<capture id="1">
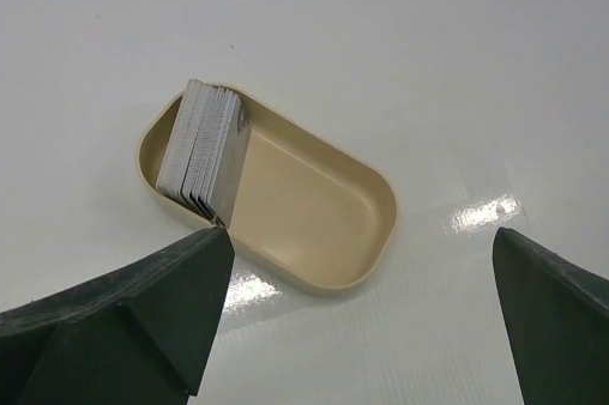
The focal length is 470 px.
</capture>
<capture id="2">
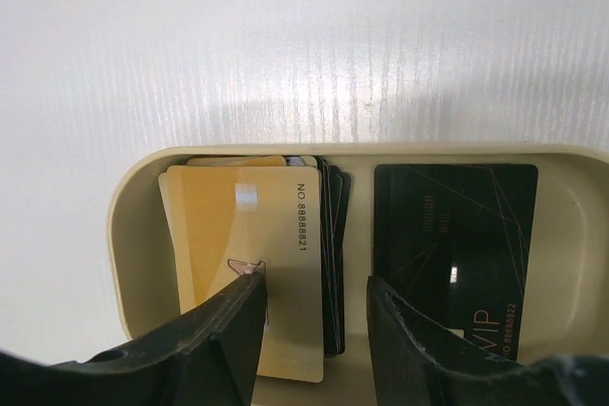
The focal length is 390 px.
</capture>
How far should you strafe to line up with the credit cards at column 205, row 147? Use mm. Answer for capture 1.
Left by 111 millimetres
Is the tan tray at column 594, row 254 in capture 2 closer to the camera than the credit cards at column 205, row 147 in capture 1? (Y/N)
Y
